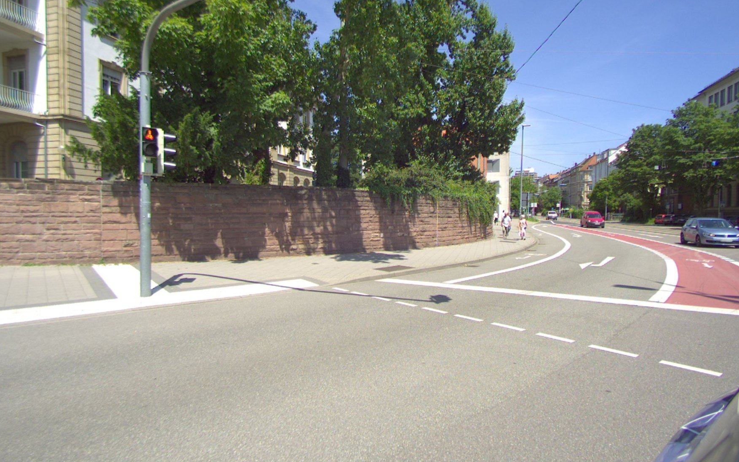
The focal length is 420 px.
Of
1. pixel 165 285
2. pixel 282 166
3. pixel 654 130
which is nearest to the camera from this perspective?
pixel 165 285

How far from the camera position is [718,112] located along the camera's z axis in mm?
51864

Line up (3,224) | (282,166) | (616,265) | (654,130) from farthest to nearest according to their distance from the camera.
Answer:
(654,130) > (282,166) > (616,265) > (3,224)

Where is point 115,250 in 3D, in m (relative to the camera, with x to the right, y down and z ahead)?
(-7.35, 0.53, 11.91)

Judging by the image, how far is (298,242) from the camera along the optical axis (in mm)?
14437

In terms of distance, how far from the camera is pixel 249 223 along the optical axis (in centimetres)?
1353

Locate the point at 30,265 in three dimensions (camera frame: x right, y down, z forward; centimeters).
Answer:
(-916, 88, 1110)

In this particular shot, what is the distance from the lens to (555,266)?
1310cm

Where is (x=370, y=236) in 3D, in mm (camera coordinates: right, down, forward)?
(33, 179, 16290)

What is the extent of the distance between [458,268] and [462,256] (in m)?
2.74

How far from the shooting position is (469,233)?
871 inches

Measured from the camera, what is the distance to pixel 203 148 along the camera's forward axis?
12.0 meters

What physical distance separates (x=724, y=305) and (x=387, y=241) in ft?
36.0

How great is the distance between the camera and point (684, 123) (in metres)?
53.8

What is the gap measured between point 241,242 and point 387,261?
4.75m

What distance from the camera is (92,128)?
11.2 metres

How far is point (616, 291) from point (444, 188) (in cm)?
1218

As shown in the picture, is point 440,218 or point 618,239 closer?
point 440,218

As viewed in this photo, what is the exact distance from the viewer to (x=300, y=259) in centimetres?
1322

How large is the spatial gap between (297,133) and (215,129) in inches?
297

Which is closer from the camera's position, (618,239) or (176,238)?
(176,238)

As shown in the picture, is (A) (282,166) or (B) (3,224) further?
(A) (282,166)

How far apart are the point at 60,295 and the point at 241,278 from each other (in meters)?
3.58
